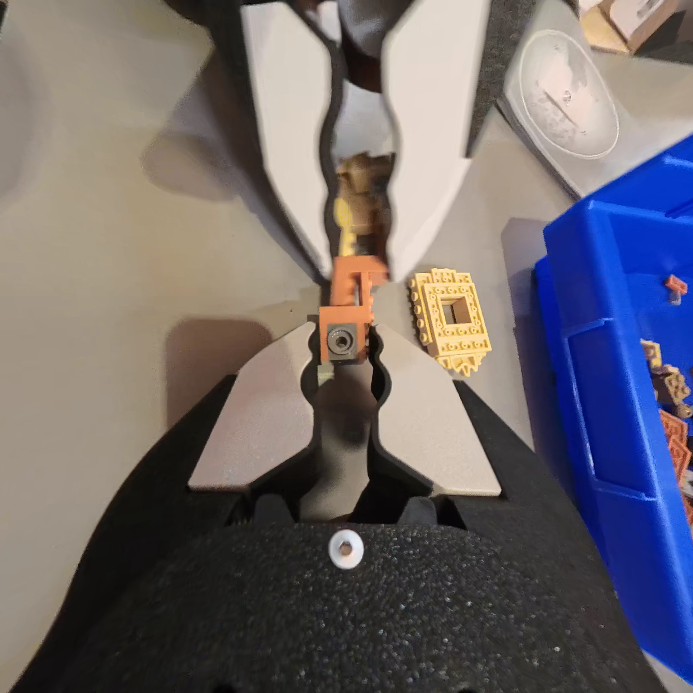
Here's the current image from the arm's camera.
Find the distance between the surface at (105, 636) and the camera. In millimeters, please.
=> 40 millimeters.
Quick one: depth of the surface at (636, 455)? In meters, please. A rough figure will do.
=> I'd estimate 0.12 meters.
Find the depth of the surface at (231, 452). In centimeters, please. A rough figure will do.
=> Around 7 centimeters.
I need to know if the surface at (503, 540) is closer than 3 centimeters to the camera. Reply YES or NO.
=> NO
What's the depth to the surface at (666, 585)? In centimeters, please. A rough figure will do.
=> It's about 11 centimeters away.
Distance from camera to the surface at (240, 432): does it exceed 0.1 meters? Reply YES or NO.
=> NO
